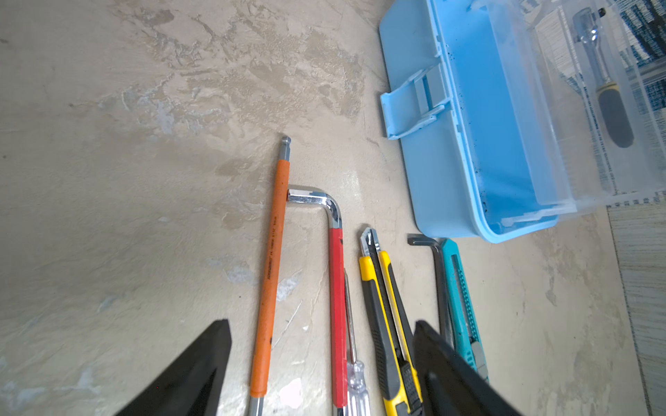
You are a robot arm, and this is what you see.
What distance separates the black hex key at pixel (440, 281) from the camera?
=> 251 millimeters
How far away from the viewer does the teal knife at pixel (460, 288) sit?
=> 256 millimeters
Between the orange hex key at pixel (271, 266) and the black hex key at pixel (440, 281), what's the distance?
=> 187 millimeters
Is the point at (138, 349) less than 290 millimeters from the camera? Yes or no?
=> yes
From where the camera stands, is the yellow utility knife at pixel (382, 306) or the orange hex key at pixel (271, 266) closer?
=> the orange hex key
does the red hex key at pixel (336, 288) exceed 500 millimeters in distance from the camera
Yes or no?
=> no
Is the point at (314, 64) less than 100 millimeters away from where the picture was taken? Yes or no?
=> no
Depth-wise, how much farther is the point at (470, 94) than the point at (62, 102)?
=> 183 millimeters
